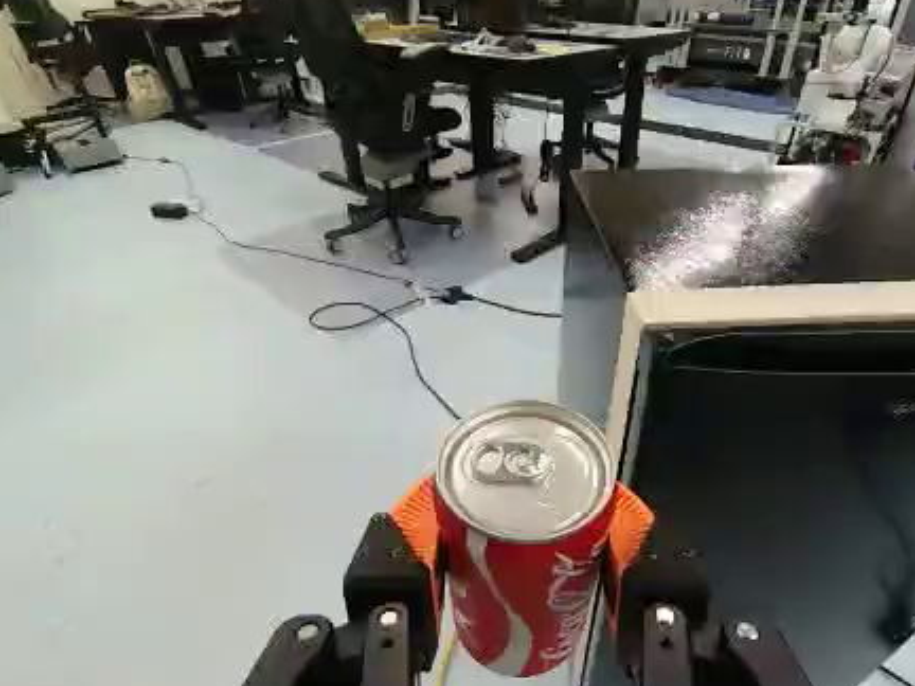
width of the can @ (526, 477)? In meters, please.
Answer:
Best guess: 0.051 m.
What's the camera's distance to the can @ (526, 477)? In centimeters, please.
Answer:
I'd say 15.8 cm.
